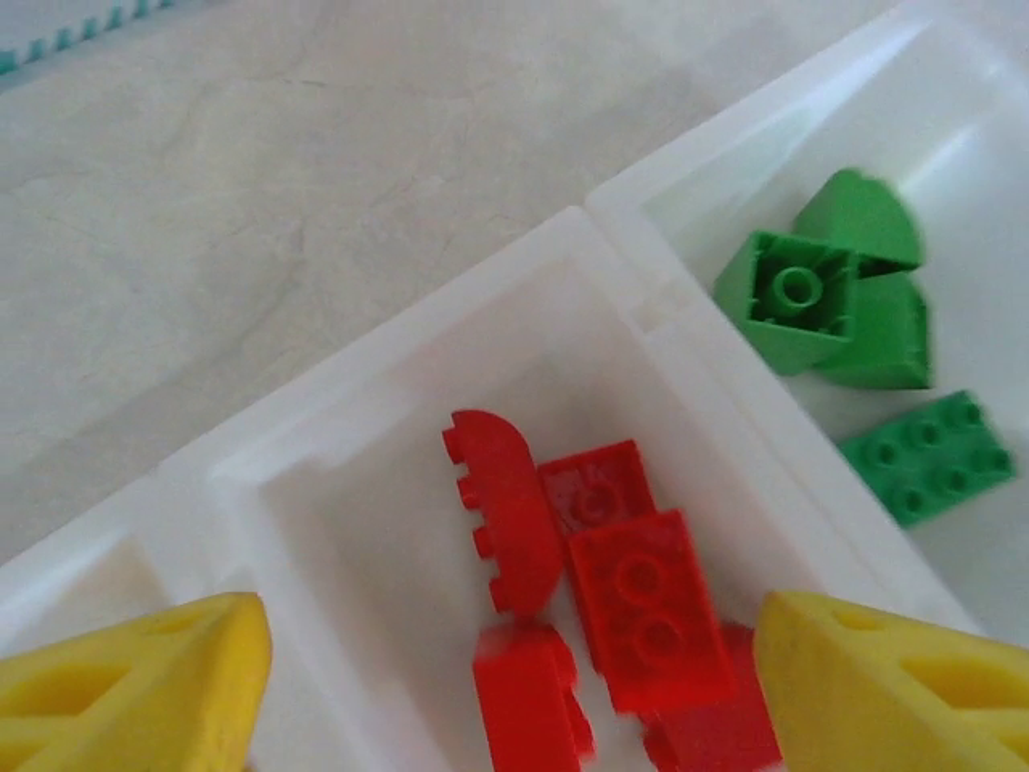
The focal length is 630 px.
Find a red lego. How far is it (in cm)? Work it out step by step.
Pixel: (537, 727)
Edges: (481, 712), (572, 691)
Span in the image = √((572 − 481)² + (712 − 691)²) = 93 px
True span ≈ 2.2 cm
Distance from the camera = focal length × true span ÷ span in the image = 630 × 2.2 ÷ 93 = 14.9 cm
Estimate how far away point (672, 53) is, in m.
0.263
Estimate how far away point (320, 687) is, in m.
0.136
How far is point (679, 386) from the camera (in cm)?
14.9
